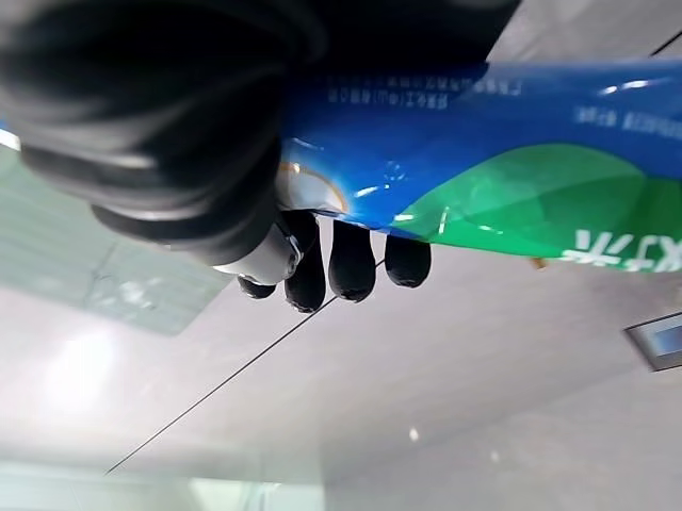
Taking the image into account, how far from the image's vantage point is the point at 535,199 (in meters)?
0.075

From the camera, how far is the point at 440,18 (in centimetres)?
6.5

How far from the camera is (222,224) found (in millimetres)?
73

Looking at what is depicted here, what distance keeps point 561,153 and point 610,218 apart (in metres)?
0.018

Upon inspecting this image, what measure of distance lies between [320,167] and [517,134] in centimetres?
4.4

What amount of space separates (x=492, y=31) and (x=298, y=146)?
0.155 feet

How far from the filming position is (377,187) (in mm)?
85

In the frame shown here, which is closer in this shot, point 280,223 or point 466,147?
point 466,147

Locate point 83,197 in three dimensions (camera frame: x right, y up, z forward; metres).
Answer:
(-0.046, 0.014, 0.064)

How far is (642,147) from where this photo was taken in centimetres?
6.8

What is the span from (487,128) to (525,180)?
1.4 centimetres

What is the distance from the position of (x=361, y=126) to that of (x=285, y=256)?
0.178 ft

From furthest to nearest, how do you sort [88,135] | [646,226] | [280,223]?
[280,223]
[646,226]
[88,135]

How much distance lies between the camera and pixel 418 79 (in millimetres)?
74

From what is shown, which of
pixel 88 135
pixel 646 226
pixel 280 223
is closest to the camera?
pixel 88 135

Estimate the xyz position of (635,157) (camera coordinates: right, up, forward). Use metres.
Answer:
(0.063, 0.024, 0.068)

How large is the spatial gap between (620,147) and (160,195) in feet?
0.298

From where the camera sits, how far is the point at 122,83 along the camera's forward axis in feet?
0.149

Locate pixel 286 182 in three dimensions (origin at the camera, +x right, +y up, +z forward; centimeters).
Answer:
(-1.1, 2.5, 9.3)

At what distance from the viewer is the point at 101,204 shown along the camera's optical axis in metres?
0.065

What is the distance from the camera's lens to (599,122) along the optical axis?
0.068 m

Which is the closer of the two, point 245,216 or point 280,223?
point 245,216

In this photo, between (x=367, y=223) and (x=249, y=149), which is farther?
(x=367, y=223)
